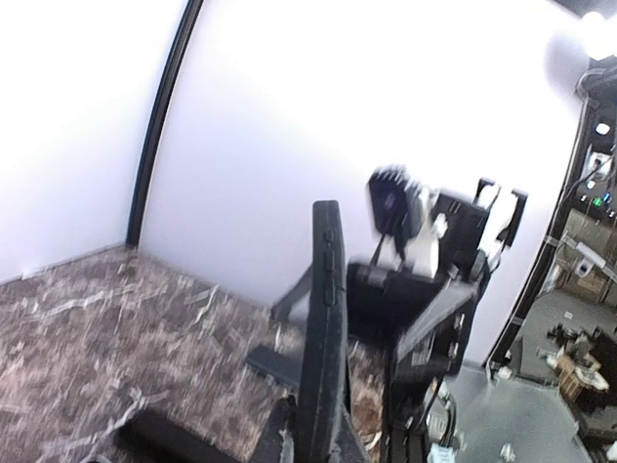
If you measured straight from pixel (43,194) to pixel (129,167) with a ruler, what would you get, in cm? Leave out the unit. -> 27.7
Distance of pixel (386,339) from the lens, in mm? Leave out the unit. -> 251
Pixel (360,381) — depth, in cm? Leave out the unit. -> 57.1
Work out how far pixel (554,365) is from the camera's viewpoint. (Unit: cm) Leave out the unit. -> 250.3
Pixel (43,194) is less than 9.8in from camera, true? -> No.
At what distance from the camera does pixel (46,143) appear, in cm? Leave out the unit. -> 49.1
